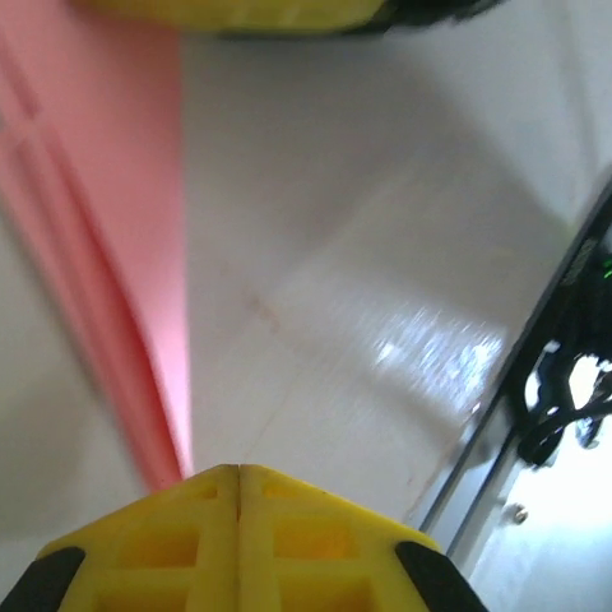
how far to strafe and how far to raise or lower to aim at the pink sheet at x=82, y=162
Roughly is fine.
The offset is 1 inch left and 2 inches up.
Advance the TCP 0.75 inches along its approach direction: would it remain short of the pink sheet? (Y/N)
Y
